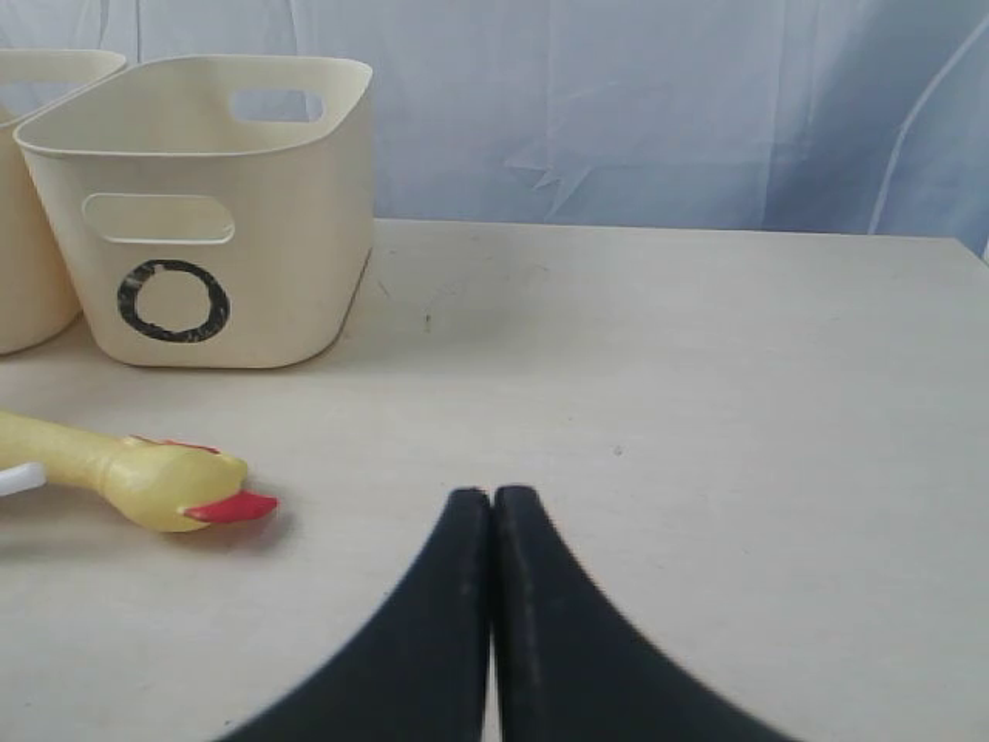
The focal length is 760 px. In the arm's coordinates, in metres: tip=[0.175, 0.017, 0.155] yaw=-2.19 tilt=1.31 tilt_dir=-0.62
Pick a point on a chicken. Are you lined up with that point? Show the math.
Chicken: pixel (170, 486)
Spot straight below the gripper: below the picture
Gap right in the picture ≈ -0.140 m
Gap up in the picture ≈ 0.165 m
Picture right, in the arm's axes = (cos(yaw), sin(yaw)) = (cos(-2.19), sin(-2.19)) = (-0.580, -0.814)
Picture up, in the arm's axes = (-sin(yaw), cos(yaw)) = (0.814, -0.580)
Move = gap right * picture right + gap up * picture up = -0.140 * (-0.580, -0.814) + 0.165 * (0.814, -0.580) = (0.216, 0.018) m
New position = tip + move = (0.175, 0.017) + (0.216, 0.018) = (0.391, 0.035) m
Length of the move = sqrt(0.216^2 + 0.018^2) = 0.217 m
Lined up (within 0.02 m)? 0.217 >= 0.02, so no
